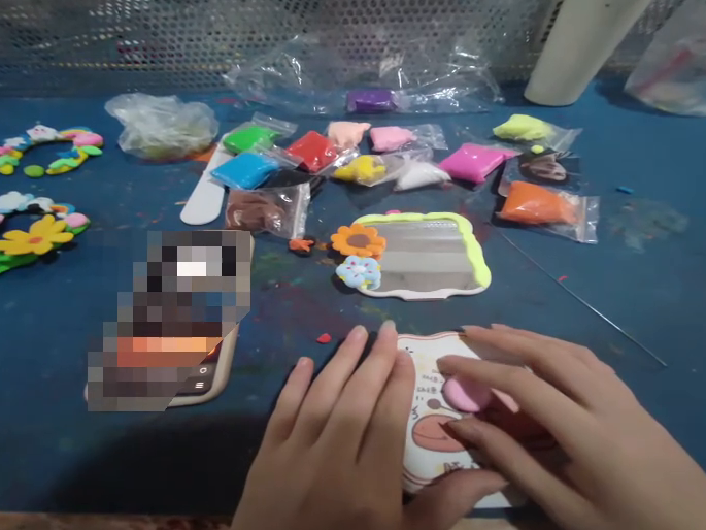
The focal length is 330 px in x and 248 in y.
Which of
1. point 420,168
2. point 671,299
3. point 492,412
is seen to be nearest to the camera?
point 492,412

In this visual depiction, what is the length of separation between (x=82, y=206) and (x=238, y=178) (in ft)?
0.505

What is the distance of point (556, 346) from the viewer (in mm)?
173

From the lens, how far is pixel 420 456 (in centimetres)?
17.5

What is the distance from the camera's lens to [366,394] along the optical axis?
16.5 centimetres

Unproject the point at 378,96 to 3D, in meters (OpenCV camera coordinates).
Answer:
(0.033, -0.283, 0.396)

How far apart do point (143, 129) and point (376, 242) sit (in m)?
0.296

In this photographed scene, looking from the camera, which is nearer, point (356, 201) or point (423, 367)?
point (423, 367)

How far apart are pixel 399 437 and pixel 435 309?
0.105m

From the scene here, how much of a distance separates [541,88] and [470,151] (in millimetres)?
199

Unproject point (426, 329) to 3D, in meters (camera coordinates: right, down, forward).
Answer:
(0.050, 0.057, 0.222)

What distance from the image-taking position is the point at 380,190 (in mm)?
309

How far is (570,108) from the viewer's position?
399 mm

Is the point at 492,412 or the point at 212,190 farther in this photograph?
the point at 212,190

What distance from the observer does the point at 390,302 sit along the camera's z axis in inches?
9.22

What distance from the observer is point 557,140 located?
334 mm

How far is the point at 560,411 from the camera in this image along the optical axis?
143mm

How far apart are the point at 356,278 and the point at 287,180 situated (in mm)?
141

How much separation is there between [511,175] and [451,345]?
0.211m

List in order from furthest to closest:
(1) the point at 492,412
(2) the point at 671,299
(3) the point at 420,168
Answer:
(3) the point at 420,168, (2) the point at 671,299, (1) the point at 492,412

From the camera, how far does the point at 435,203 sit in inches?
11.70

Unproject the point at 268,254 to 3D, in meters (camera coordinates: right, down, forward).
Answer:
(-0.068, -0.011, 0.267)
